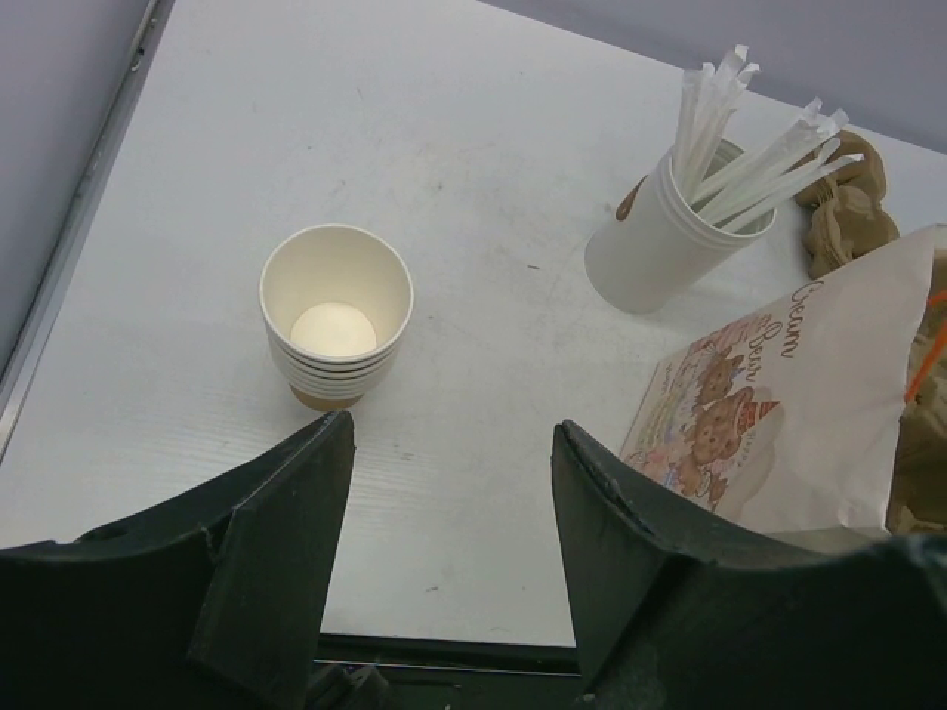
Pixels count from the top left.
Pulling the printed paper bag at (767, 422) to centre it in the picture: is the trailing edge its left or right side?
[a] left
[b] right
[b] right
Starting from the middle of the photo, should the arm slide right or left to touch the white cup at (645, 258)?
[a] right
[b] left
[a] right
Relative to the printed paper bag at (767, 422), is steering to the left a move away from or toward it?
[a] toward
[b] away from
[b] away from
